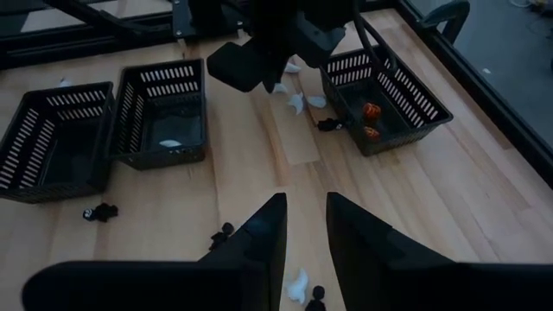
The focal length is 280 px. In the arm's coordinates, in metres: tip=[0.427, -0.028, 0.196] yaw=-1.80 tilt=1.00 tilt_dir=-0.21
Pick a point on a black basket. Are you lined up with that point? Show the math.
Black basket: pixel (54, 164)
Where the gripper would land if lowered vertically: (293, 299)
Error right in the picture ≈ -0.306 m
Error up in the picture ≈ 0.158 m
Picture right, in the arm's axes = (cos(yaw), sin(yaw)) = (cos(-1.80), sin(-1.80)) = (-0.227, -0.974)
Picture up, in the arm's axes = (-sin(yaw), cos(yaw)) = (0.974, -0.227)
Move = error right × picture right + error up × picture up = -0.306 × (-0.227, -0.974) + 0.158 × (0.974, -0.227) = (0.223, 0.262) m
New position = tip + move = (0.427, -0.028) + (0.223, 0.262) = (0.650, 0.234) m
Length of the move = √(0.223² + 0.262²) = 0.344 m
Lined up (within 0.02 m)? 0.344 ≥ 0.02, so no
